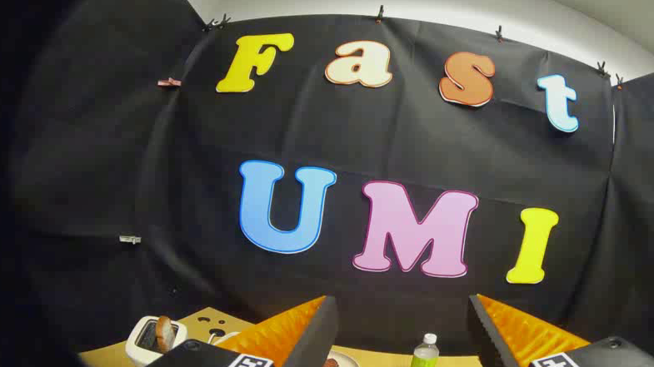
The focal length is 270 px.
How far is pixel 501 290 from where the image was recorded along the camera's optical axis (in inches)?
26.33

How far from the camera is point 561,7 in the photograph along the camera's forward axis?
802 mm

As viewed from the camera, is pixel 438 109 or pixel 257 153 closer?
pixel 438 109

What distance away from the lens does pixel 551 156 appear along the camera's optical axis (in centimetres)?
68.5

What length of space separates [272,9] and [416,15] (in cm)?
81.6

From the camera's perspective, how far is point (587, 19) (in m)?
0.74

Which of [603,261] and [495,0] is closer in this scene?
[603,261]

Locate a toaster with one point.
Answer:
(147,340)

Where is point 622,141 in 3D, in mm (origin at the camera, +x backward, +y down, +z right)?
(-561, -206, 1089)

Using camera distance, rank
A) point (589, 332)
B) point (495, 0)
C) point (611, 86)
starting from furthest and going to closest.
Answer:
point (495, 0) > point (611, 86) > point (589, 332)

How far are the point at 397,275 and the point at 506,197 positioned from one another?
0.44 meters

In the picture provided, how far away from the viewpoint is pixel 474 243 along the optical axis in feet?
2.34

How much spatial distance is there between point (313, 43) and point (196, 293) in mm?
1227

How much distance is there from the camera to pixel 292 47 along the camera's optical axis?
1.01 metres

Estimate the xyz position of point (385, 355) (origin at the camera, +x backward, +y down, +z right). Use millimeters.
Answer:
(-668, 606, 132)

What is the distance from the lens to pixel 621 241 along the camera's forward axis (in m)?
0.49

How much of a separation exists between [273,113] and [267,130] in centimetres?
7.4

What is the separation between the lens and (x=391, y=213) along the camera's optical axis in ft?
2.58
